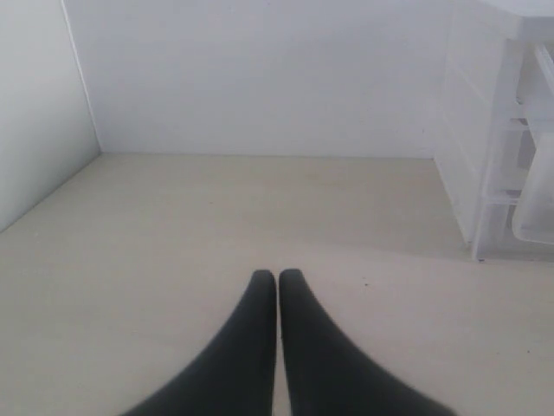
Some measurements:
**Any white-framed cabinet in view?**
yes

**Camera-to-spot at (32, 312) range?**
approx. 40.5 cm

